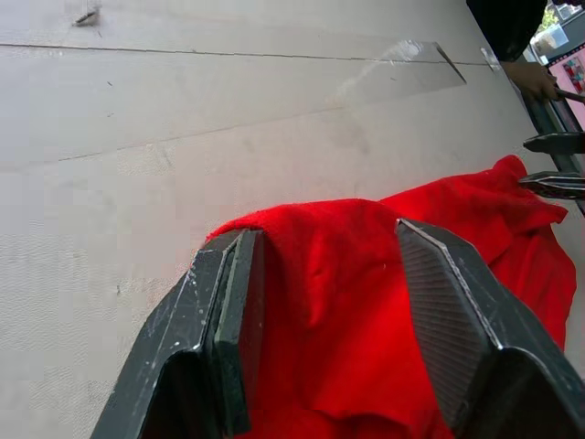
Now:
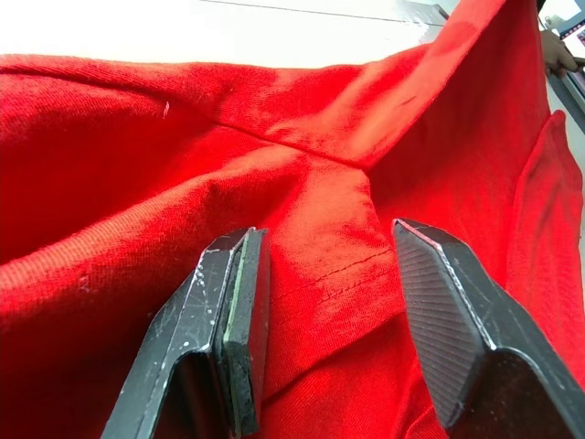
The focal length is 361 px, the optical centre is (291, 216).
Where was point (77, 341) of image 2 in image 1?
on the gripper
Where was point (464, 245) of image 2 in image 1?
on the gripper
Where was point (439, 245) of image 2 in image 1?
on the gripper
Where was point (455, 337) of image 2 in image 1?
on the gripper
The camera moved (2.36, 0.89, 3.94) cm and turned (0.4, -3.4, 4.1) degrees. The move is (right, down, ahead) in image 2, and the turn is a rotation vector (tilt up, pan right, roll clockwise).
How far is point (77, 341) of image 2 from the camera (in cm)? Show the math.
Match in image 1: it moves with the camera, so can't triangulate
Depth by eye ≈ 6.2 cm
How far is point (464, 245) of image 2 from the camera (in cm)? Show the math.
Match in image 1: it moves with the camera, so can't triangulate
Depth by eye ≈ 7.4 cm
